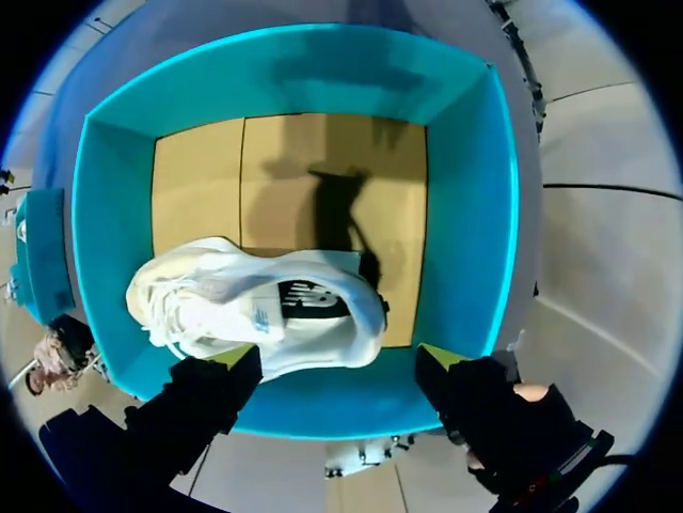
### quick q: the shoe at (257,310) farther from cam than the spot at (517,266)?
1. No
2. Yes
1

